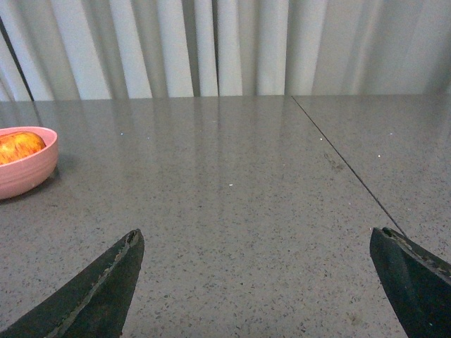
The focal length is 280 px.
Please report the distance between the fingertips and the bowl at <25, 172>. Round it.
13 in

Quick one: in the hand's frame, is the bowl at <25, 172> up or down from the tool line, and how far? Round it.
4 in down

